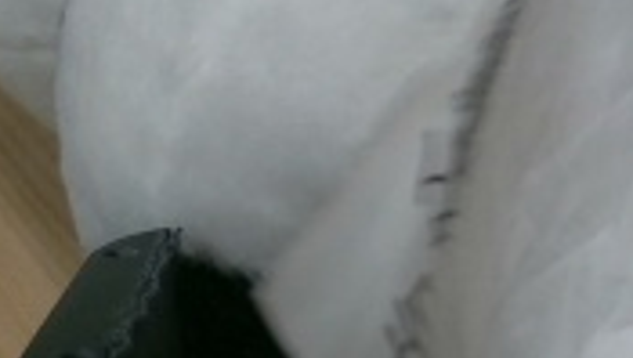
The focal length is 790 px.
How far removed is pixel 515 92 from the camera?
0.282 ft

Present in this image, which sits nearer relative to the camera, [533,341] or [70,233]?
[533,341]

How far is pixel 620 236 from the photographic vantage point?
73mm

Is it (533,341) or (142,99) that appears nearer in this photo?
(533,341)

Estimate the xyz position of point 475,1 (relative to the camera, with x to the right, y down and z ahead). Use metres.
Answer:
(0.019, -0.021, 0.098)

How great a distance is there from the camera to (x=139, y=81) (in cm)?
12.3

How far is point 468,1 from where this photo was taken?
0.098m

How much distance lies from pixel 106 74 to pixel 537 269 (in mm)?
82

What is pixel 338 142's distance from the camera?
105 millimetres

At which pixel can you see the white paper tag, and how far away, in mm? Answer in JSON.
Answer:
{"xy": [591, 258], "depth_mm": 72}

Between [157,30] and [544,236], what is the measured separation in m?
0.073

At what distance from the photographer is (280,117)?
108mm

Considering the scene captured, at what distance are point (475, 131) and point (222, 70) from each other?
37 mm

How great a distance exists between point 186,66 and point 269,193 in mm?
23

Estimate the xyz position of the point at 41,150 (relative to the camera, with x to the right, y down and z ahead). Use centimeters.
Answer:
(-9.1, -0.9, 25.9)

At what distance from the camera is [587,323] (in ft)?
0.235

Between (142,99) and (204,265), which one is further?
(142,99)

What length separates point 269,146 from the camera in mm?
109
